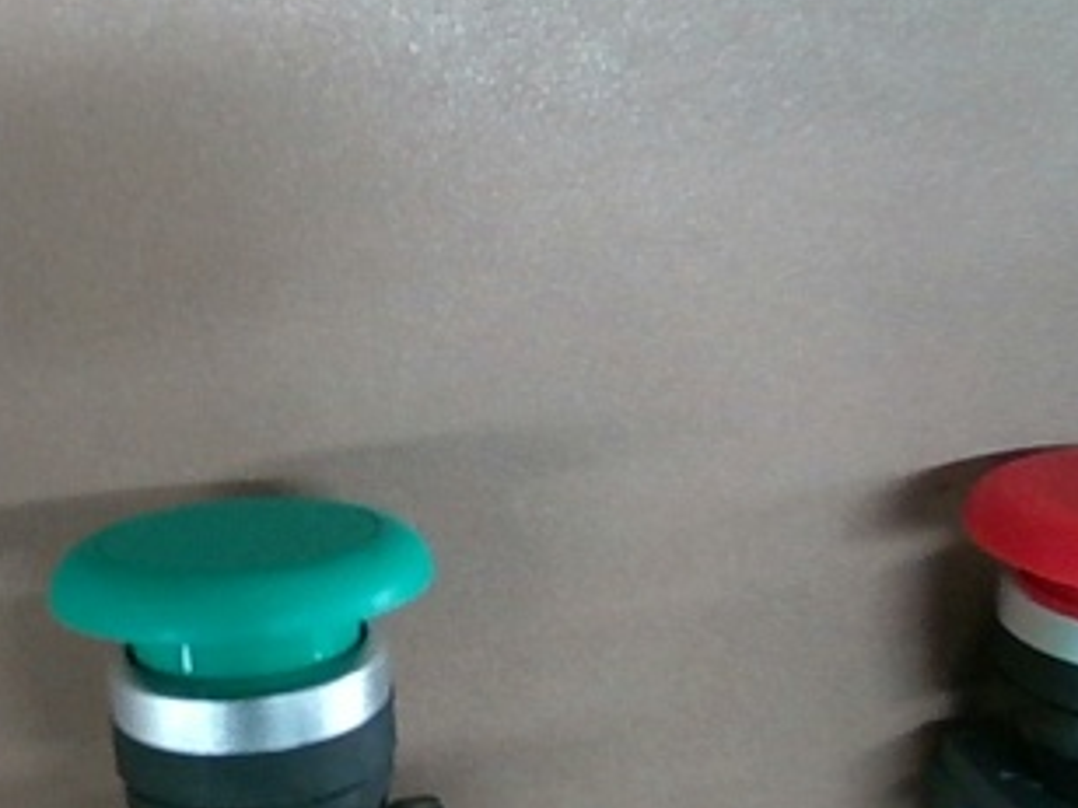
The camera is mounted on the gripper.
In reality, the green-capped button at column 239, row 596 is 3.7 cm wide.
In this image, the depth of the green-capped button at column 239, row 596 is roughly 13.2 cm.
